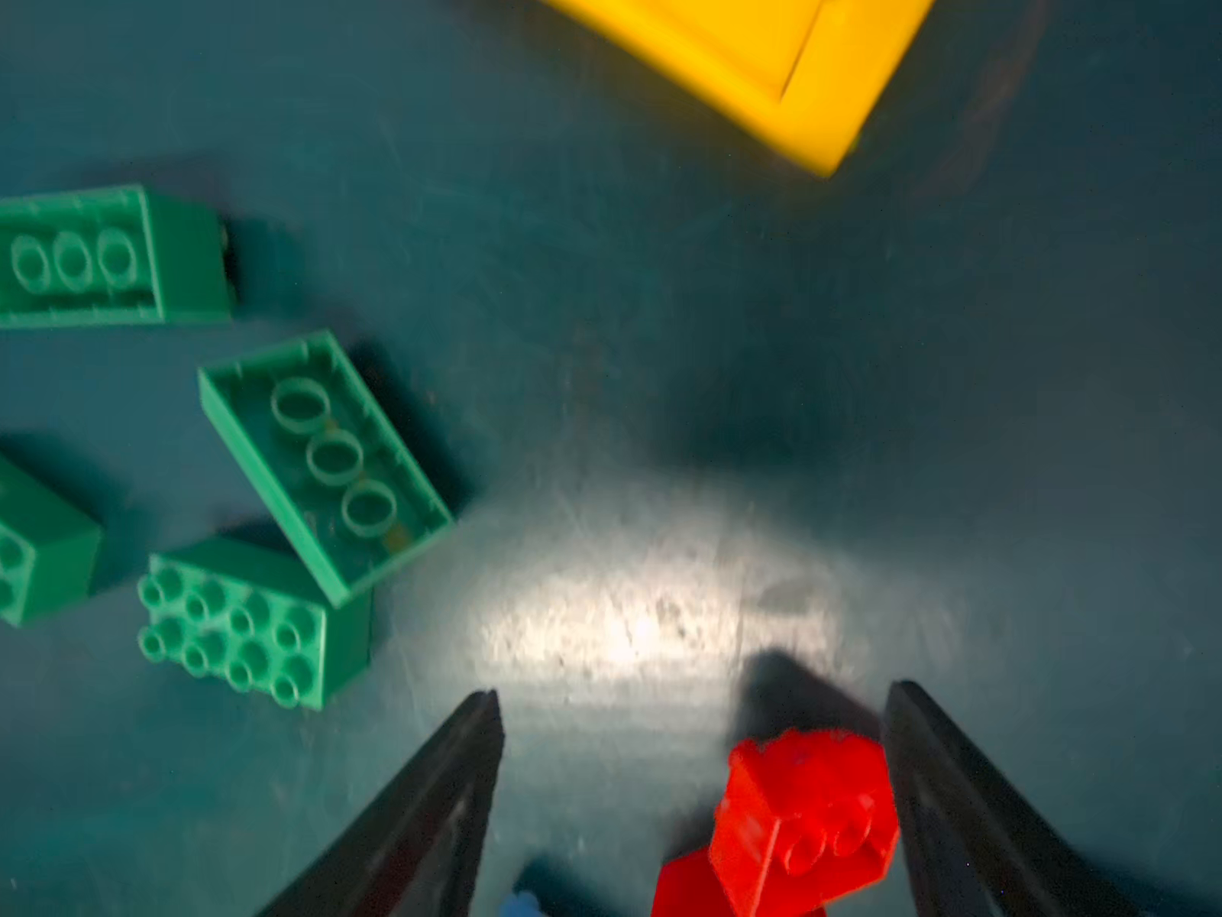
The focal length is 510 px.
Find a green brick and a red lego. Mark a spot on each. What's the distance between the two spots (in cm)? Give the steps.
Green brick: at (357, 507), depth ≈ 13.9 cm
Red lego: at (805, 835), depth ≈ 12.7 cm
Offset across the image ≈ 13.9 cm
Depth offset = 13.9 − 12.7 = 1.2 cm
Distance = √(offset across the image² + depth offset²) = √(13.9² + 1.2²) = 14.0 cm
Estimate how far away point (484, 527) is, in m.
0.159
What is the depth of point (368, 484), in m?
0.141
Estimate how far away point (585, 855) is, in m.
0.170
